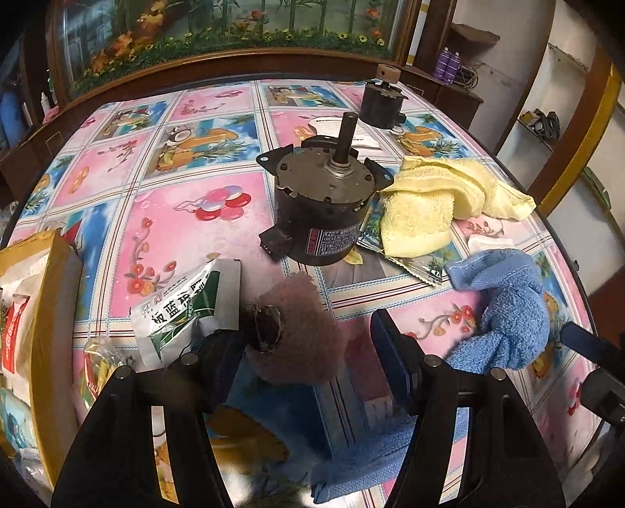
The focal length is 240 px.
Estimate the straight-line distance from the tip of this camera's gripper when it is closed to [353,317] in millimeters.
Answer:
28

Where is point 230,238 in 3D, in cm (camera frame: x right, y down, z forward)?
(-5.6, -1.2, 16.2)

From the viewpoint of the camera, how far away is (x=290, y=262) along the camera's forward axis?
0.512ft

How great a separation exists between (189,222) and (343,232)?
0.117 meters

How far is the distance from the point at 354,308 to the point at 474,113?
1.658m

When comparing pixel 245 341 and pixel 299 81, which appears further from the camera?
pixel 299 81

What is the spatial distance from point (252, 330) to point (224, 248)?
0.071 meters

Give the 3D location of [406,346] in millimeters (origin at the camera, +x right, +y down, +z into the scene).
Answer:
(38, 36, 85)

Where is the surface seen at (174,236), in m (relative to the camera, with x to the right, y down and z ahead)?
(-0.100, -0.014, 0.158)

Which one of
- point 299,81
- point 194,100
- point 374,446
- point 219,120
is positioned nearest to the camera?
point 374,446

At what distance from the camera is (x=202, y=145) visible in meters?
0.228

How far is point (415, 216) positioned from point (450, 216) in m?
0.029

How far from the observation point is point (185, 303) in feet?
0.354

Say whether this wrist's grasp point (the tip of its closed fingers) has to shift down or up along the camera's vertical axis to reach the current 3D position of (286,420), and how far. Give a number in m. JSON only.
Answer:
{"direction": "down", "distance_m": 0.050}

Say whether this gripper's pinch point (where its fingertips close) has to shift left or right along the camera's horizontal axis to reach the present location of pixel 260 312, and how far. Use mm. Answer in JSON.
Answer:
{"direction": "left", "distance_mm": 23}

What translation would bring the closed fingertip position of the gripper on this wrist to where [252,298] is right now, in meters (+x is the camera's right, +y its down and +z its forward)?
(-0.034, -0.009, 0.009)

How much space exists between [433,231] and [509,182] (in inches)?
9.09

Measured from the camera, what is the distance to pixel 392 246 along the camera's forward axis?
152 mm

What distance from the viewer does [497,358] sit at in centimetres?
10.5

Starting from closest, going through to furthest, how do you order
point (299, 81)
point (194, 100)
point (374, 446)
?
1. point (374, 446)
2. point (194, 100)
3. point (299, 81)

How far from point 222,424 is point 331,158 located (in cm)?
15.7

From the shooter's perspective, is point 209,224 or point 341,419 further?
point 209,224

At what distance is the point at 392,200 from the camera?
0.164 metres

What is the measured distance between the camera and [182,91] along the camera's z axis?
344 millimetres

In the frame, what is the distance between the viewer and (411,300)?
151 millimetres

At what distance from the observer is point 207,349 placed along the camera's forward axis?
0.264 feet

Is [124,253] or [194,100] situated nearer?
[124,253]
